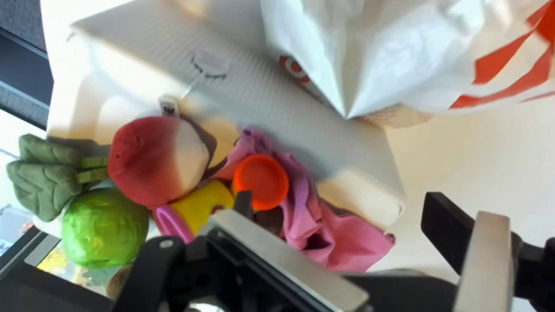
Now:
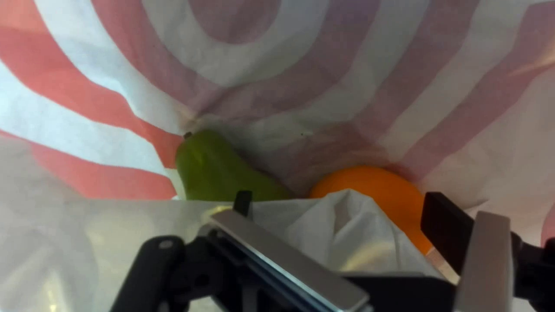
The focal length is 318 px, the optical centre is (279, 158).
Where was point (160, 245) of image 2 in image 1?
on the gripper
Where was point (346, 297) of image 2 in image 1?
on the gripper
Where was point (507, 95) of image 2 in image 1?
out of view
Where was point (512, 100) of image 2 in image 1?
out of view
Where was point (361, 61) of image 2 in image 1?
out of view
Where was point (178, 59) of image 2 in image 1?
out of view
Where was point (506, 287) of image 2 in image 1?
on the gripper
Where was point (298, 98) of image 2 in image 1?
out of view
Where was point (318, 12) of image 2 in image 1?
out of view
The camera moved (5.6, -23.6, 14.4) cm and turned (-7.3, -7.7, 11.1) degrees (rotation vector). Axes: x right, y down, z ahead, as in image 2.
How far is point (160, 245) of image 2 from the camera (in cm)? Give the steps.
Match in image 1: it moves with the camera, so can't triangulate
Estimated depth ≈ 10.0 cm
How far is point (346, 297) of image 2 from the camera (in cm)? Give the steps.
Match in image 1: it moves with the camera, so can't triangulate
Estimated depth ≈ 7.2 cm
